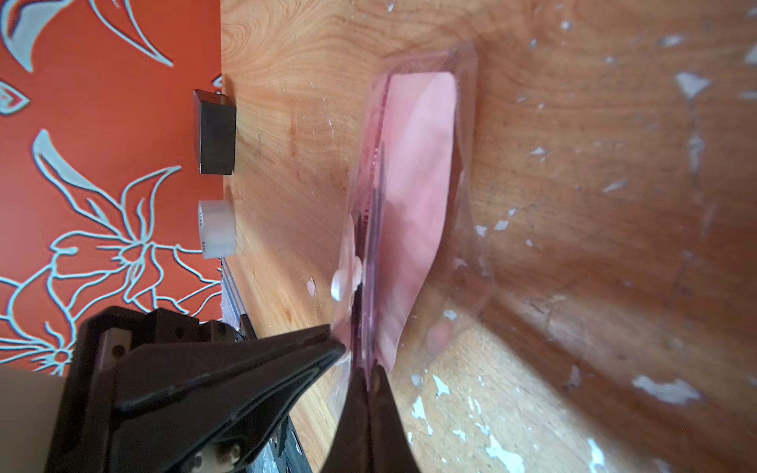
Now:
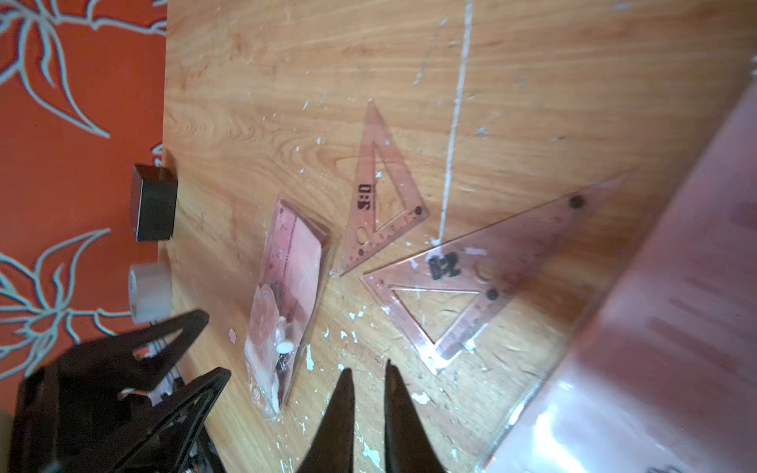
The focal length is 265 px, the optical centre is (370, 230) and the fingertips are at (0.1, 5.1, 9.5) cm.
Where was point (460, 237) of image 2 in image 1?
out of view
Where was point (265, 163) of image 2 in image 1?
[332, 29]
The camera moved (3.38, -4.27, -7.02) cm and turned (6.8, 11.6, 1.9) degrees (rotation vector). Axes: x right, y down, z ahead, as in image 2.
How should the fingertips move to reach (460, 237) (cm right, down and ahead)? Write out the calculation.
Same point in image 1: out of view, so can't triangulate
Depth ≈ 13.1 cm
Right of the camera = (x - centre x) × depth / focal length = (460 - 370) × 13.1 / 265 = 4.4 cm
Down from the camera = (y - centre y) × depth / focal length = (237 - 230) × 13.1 / 265 = 0.3 cm
From the fingertips = (right, down, depth) - fingertips = (4.4, 0.3, 13.1) - (0.1, 5.1, 9.5) = (4.3, -4.8, 3.6) cm
Would the fingertips close on that exact spot? no
